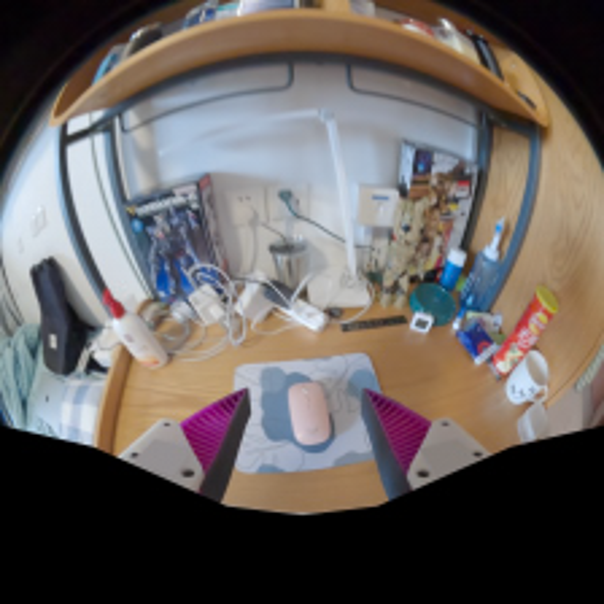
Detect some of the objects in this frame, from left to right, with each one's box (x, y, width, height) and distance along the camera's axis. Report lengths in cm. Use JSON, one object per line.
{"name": "white bottle", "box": [102, 289, 65, 80], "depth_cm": 34.9}
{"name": "robot model box", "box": [127, 175, 102, 130], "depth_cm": 42.7}
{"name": "white desk lamp", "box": [159, 108, 210, 199], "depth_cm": 56.7}
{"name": "grey mouse pad", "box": [235, 353, 145, 122], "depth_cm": 32.6}
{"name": "white power strip", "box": [280, 299, 49, 33], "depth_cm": 48.1}
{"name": "pink computer mouse", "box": [289, 383, 43, 62], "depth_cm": 32.8}
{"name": "teal bowl", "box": [410, 283, 46, 43], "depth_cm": 51.8}
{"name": "blue snack bag", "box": [456, 321, 43, 43], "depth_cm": 42.1}

